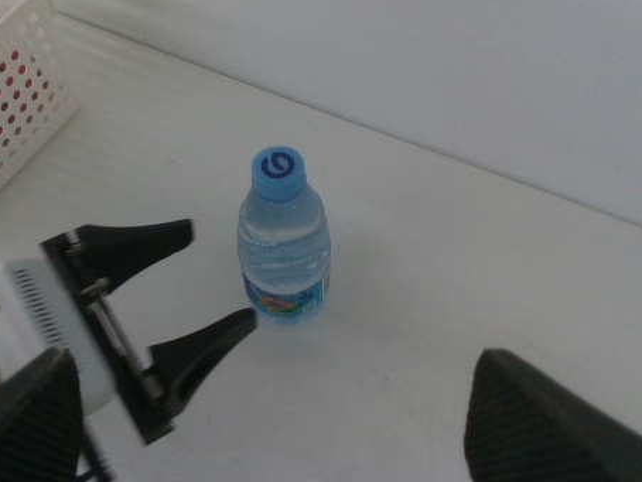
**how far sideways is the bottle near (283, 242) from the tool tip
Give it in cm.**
2.0 centimetres right

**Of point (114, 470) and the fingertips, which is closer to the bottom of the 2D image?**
point (114, 470)

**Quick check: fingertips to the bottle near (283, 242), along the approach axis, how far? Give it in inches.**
10.7 inches

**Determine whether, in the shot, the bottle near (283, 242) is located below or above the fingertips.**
above

